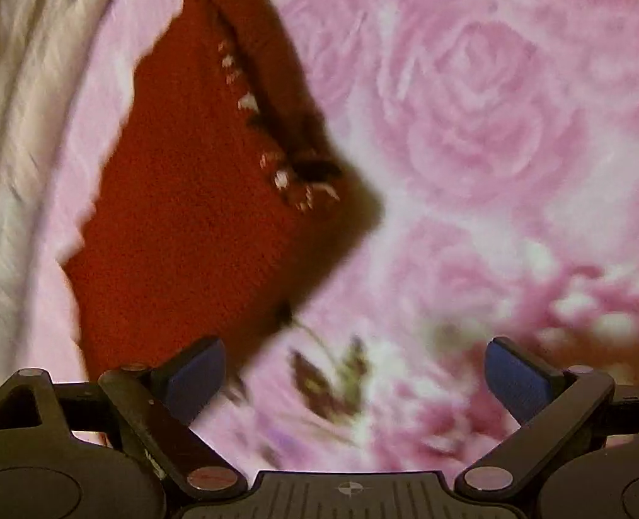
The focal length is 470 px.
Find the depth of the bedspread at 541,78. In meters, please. 0.182
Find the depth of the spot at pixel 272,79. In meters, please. 0.279
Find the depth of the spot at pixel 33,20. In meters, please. 0.477
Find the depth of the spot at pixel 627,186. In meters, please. 0.162
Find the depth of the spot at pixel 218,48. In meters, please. 0.289
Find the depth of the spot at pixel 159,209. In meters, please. 0.353
